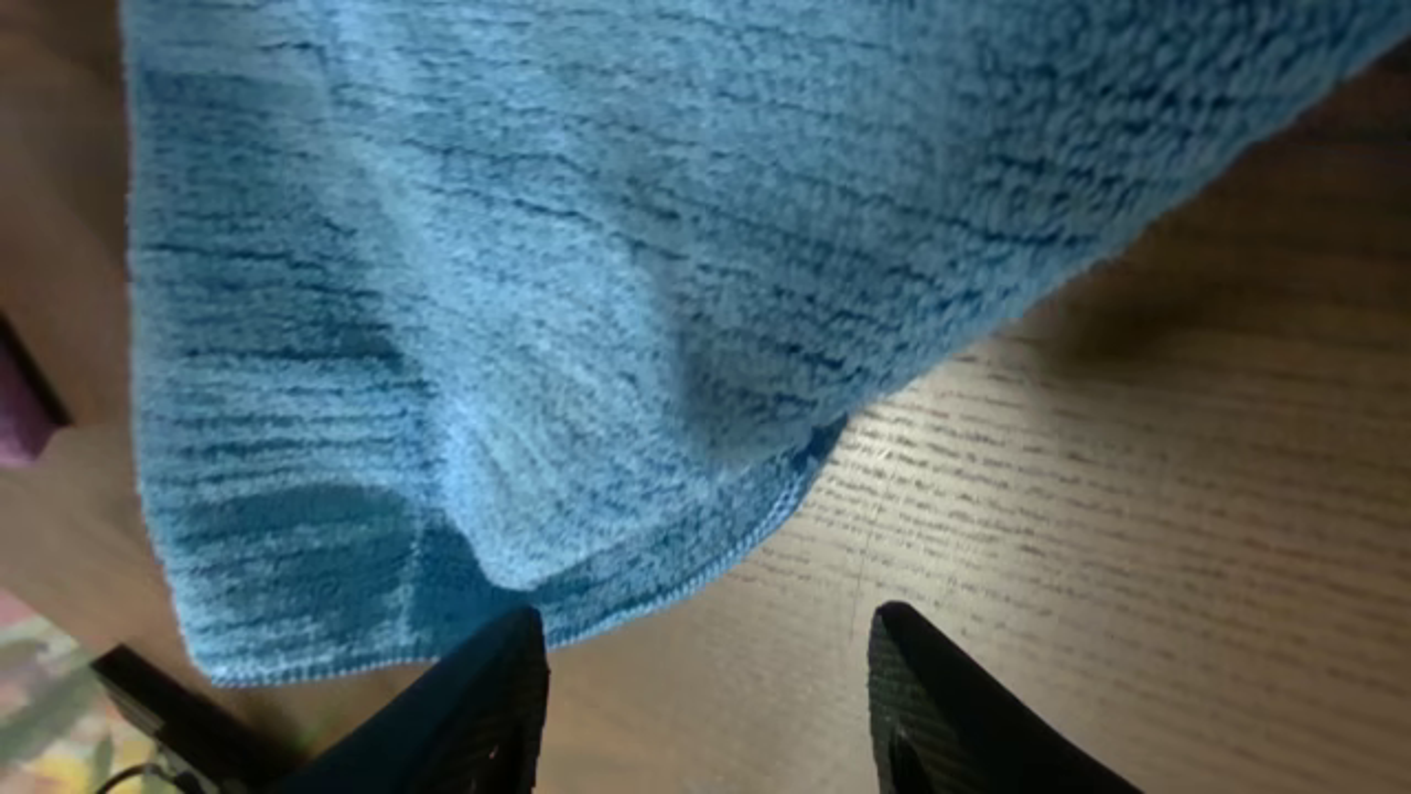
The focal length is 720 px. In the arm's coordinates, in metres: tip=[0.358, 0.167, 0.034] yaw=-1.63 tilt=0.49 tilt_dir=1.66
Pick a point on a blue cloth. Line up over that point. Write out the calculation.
Blue cloth: pixel (561, 241)
Where the gripper would land: (777, 537)
Error right in the picture: about -0.041 m
Error up in the picture: about 0.043 m
Picture right, in the arm's axes = (cos(yaw), sin(yaw)) = (cos(-1.63), sin(-1.63)) = (-0.059, -0.998)
Picture up, in the arm's axes = (-sin(yaw), cos(yaw)) = (0.998, -0.059)
Move = error right * picture right + error up * picture up = -0.041 * (-0.059, -0.998) + 0.043 * (0.998, -0.059) = (0.045, 0.038) m
Goal = tip + move = (0.358, 0.167) + (0.045, 0.038) = (0.403, 0.205) m
Length of the move = sqrt(0.045^2 + 0.038^2) = 0.059 m
Lined up before moving (within 0.02 m)? 0.059 >= 0.02, so no
